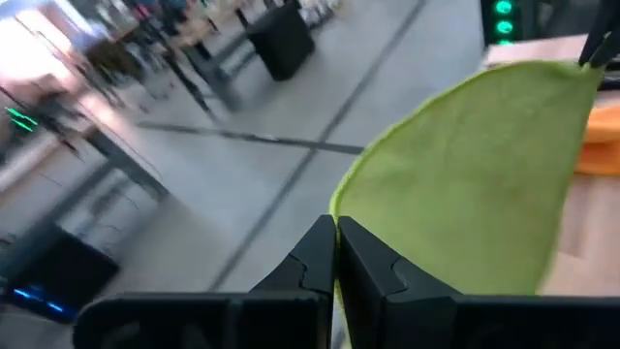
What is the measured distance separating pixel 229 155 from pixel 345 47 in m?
1.578

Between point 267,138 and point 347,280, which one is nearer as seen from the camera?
point 347,280

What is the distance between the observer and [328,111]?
2.472 metres

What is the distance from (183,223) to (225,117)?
52.90 inches

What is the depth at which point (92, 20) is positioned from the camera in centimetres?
370.4

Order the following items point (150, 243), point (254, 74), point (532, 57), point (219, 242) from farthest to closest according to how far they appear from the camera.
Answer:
point (254, 74)
point (150, 243)
point (219, 242)
point (532, 57)

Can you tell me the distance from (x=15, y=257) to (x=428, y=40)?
10.856 feet

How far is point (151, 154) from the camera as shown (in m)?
3.451

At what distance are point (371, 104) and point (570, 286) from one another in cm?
202.0

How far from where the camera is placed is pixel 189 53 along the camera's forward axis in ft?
9.645

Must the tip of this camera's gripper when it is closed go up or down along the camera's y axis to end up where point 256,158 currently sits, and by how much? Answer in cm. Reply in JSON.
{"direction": "up", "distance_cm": 16.5}

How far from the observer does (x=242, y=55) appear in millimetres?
3549

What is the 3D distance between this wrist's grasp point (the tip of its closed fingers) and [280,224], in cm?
178.8

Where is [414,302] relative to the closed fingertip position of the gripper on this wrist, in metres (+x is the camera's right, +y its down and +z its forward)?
(0.005, 0.000, -0.063)

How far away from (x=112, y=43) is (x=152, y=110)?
952 mm

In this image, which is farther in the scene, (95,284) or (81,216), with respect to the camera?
(81,216)

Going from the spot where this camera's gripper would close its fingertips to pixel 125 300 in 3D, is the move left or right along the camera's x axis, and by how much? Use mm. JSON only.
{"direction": "left", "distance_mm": 31}

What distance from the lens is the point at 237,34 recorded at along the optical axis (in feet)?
10.592

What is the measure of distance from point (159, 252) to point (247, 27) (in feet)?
7.349

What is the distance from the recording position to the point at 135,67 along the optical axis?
158.28 inches

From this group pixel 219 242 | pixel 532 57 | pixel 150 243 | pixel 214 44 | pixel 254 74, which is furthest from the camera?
pixel 254 74

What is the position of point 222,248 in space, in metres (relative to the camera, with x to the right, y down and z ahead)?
(-0.559, 0.446, 1.955)

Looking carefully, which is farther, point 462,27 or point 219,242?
point 462,27

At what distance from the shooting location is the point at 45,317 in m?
2.062

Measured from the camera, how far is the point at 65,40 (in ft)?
12.042

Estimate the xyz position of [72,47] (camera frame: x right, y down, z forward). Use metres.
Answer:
(-2.881, -1.549, 3.727)

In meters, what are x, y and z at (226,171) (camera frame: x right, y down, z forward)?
(-0.699, -0.048, 2.558)
